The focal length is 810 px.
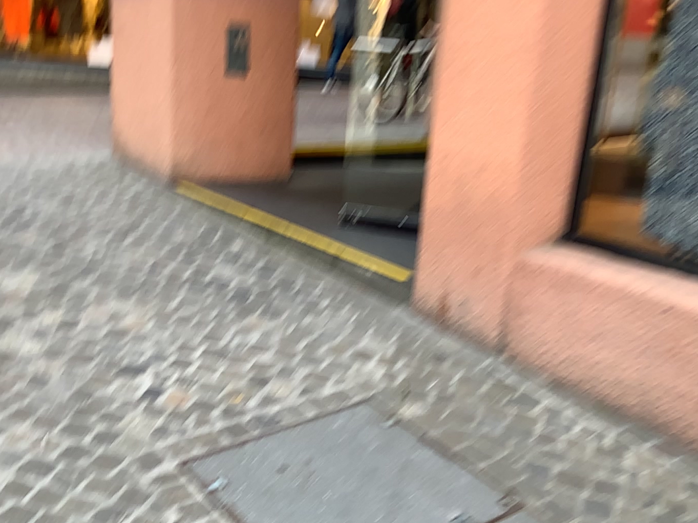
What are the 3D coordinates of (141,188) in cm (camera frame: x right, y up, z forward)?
(-127, 45, 500)

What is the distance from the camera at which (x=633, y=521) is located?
2.19 meters

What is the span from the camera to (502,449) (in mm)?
2501

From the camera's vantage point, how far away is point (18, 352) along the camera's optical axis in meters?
2.93

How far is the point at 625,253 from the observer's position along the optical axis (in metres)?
3.11

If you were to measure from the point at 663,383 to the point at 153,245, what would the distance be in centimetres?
250

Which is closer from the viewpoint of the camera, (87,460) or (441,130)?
(87,460)

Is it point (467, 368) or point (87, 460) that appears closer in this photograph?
point (87, 460)

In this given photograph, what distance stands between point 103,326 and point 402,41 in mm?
2056

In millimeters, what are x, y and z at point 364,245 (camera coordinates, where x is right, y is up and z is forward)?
(75, 79, 4023)

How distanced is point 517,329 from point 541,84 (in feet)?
2.98

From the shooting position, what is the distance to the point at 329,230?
4238 mm

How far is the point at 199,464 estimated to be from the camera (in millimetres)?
2334

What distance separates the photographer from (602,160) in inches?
123

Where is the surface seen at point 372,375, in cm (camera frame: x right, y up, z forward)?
(8, -41, 291)

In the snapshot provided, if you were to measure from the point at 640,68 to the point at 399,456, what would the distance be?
1.73 meters

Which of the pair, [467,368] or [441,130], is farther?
[441,130]

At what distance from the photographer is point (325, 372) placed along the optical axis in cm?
292

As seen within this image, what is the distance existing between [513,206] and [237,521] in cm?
156

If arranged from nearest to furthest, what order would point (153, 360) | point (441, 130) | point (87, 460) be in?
point (87, 460) < point (153, 360) < point (441, 130)

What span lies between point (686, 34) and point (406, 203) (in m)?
1.76

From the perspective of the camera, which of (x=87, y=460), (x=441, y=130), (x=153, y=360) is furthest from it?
(x=441, y=130)

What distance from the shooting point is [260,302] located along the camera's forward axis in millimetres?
3471
